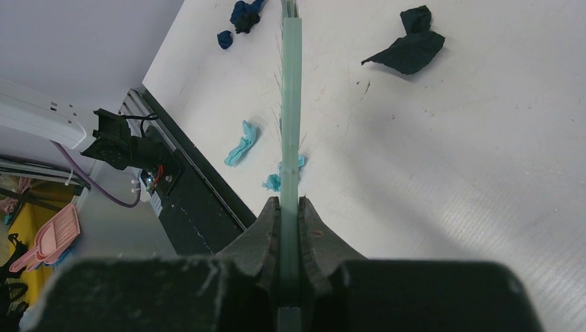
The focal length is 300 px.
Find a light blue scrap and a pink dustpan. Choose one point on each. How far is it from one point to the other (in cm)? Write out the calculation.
Light blue scrap: pixel (247, 141), depth ≈ 46.8 cm
Pink dustpan: pixel (57, 233), depth ≈ 82.3 cm
Offset across the image ≈ 62.6 cm
Depth offset = 82.3 − 46.8 = 35.5 cm
Distance = √(offset across the image² + depth offset²) = √(62.6² + 35.5²) = 72.0 cm
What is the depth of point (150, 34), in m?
0.776
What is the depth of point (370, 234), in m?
0.331
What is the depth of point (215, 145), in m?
0.534
